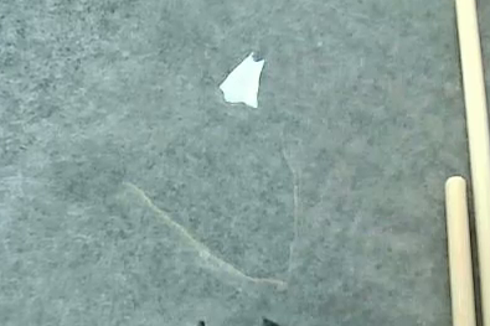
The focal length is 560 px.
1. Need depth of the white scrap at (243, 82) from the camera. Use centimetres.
about 17.8 cm
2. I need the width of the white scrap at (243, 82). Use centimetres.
about 1.1 cm
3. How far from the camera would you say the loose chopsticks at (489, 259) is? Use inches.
about 6.1 in
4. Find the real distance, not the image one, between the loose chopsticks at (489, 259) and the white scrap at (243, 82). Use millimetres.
about 91 mm
